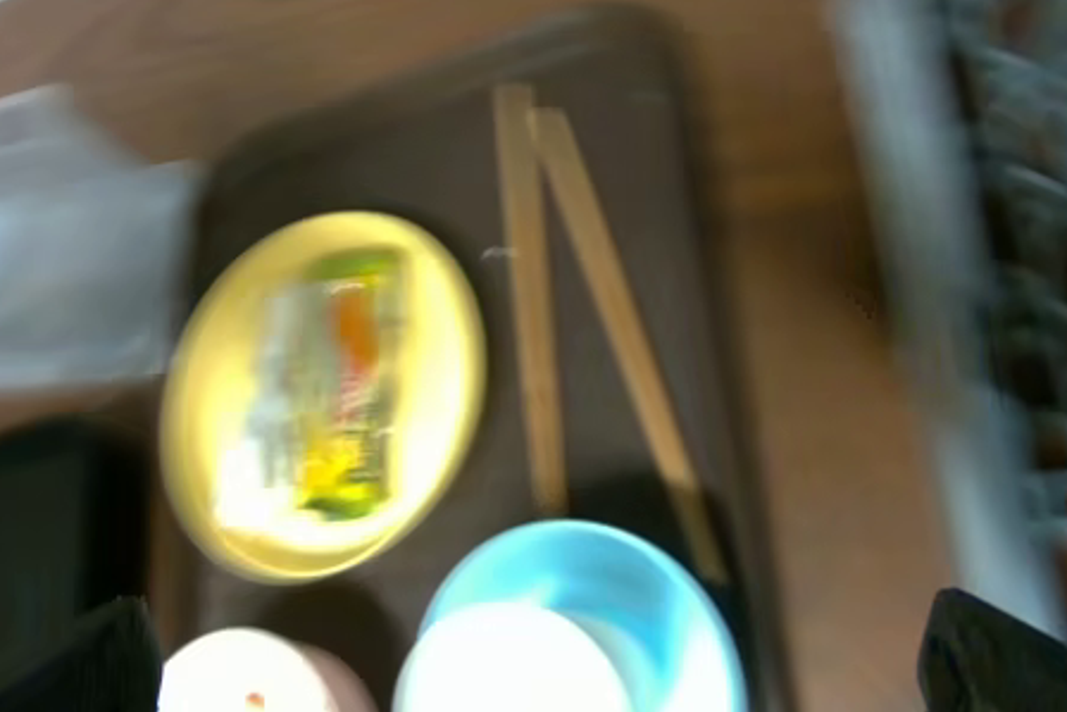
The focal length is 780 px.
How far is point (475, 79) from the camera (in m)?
0.407
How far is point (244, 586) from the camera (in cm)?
39.4
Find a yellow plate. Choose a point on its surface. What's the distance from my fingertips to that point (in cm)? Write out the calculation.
Where the fingertips would meet: at (522, 663), depth ≈ 9.5 cm
Yellow plate: at (284, 548), depth ≈ 38.3 cm
Forward = object depth - fingertip depth = 38.3 - 9.5 = 28.8 cm
Right of the fingertips ≈ -11.8 cm
Down from the fingertips ≈ 4.9 cm
Straight-line distance = sqrt(forward^2 + right^2 + down^2) = sqrt(28.8^2 + (-11.8)^2 + 4.9^2) = 31.5 cm
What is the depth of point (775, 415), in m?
0.312
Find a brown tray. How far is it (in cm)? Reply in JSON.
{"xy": [384, 153], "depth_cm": 42.5}
